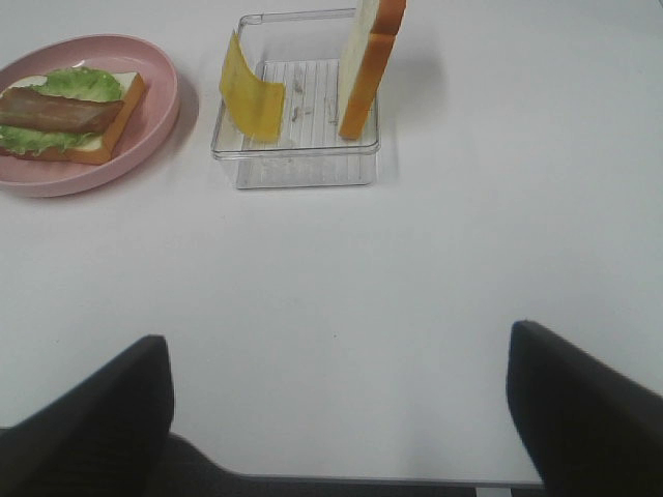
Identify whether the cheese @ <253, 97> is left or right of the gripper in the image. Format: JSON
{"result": "left"}
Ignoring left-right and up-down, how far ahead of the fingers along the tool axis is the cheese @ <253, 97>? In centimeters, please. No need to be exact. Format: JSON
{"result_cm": 41}
